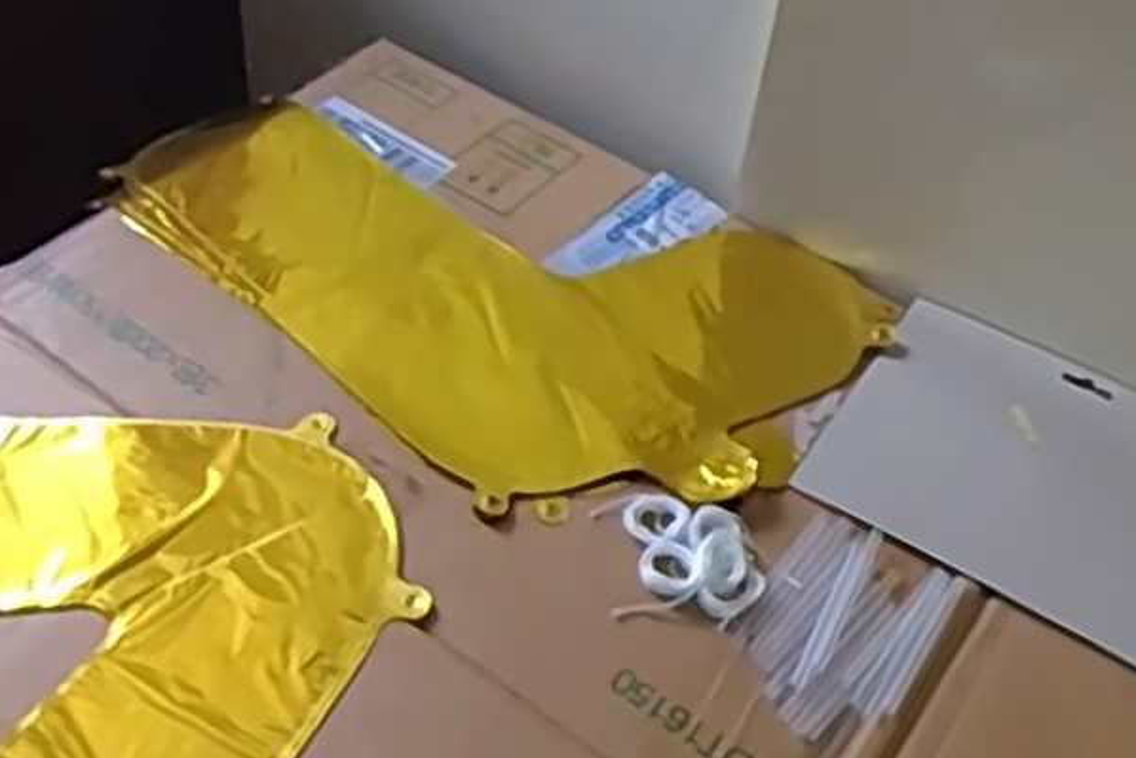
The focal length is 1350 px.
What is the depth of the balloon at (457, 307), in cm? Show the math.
Endpoints: (115, 170), (852, 374)
Physical size ≈ 41.2 cm
Size in pixels = sqrt((852 - 115)^2 + (374 - 170)^2) = 765 px
Distance from the camera = focal length * physical size / size in pixels = 1350 * 41.2 / 765 = 72.7 cm
